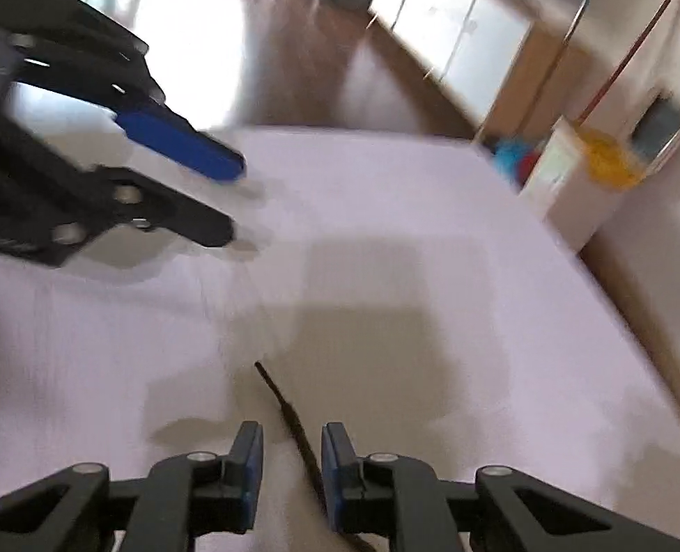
What's the camera depth reading for the point at (676,35)? Roughly is fine. 4 feet
Range to the point at (614,210)? Roughly is fine. 5 feet
How far into the scene is the point at (171,35), counting from the camera? Roughly is fine. 7 feet
How far does the point at (612,131) lie from the point of view of this shot? Roughly is fine. 5 feet
the camera and the point at (637,246) less than 3 feet apart? nope
Tell me the distance from the viewpoint to the point at (641,13). Roughly is fine. 5 feet
Next, the distance between the point at (171,35) and the point at (676,35). Roughly is fine. 6 feet
